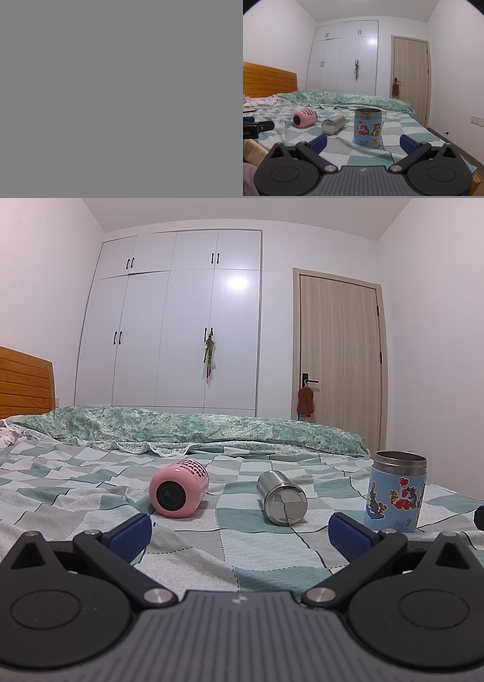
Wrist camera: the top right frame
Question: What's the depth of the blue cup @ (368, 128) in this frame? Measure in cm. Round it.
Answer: 30

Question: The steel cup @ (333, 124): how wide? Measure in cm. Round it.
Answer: 6

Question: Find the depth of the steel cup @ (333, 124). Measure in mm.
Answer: 410

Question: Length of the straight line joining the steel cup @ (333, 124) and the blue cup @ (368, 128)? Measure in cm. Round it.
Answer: 17

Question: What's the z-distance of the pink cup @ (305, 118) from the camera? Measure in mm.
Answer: 454

